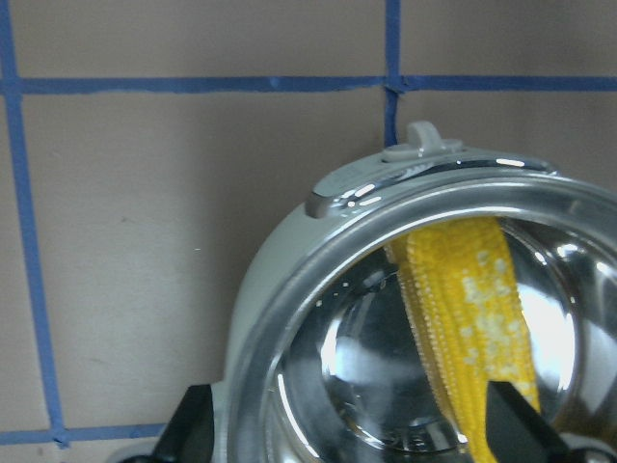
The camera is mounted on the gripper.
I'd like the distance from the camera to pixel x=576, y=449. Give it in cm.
10.5 centimeters
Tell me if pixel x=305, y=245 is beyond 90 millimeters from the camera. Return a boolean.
true
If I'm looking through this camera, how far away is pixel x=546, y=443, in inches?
4.3 inches
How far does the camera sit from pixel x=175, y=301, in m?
0.310 meters
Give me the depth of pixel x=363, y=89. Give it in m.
0.297 meters
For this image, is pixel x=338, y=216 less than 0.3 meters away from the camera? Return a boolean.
true
